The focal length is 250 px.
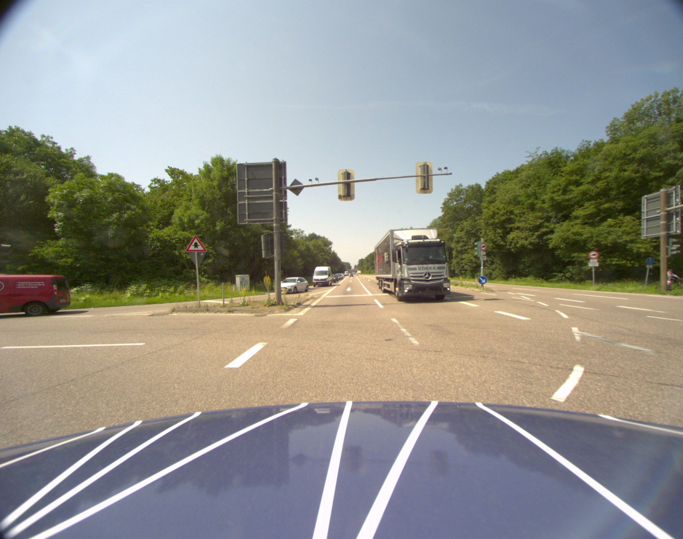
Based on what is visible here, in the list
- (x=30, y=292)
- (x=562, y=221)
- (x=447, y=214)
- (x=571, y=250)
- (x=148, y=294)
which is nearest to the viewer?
(x=30, y=292)

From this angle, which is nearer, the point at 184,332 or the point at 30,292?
the point at 184,332

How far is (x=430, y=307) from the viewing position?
10.8 metres

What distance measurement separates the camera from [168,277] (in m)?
20.8

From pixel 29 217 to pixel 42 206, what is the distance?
306 centimetres

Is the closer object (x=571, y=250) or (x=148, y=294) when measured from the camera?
(x=148, y=294)

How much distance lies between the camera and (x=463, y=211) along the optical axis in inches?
2594

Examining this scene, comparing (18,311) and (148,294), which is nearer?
(18,311)

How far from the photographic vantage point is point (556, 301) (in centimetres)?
1169

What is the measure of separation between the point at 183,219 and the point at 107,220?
28.5 ft

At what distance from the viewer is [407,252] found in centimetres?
1399

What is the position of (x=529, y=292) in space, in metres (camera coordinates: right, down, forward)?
(13.01, 1.61, 16.94)

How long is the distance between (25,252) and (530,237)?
4715cm

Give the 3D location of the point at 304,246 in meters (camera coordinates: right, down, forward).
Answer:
(-10.13, -6.27, 71.31)

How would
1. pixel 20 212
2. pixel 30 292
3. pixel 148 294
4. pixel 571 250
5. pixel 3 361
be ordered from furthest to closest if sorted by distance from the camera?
pixel 571 250
pixel 20 212
pixel 148 294
pixel 30 292
pixel 3 361

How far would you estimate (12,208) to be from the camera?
63.2 ft

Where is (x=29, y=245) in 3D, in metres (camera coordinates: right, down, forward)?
(-22.48, -1.66, 19.10)

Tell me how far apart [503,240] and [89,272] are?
45273 millimetres

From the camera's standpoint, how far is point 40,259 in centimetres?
1824

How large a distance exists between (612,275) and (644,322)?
29346 mm

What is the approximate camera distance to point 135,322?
30.9ft

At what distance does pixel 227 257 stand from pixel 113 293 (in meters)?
10.8

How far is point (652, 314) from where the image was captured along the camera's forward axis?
8.33 metres
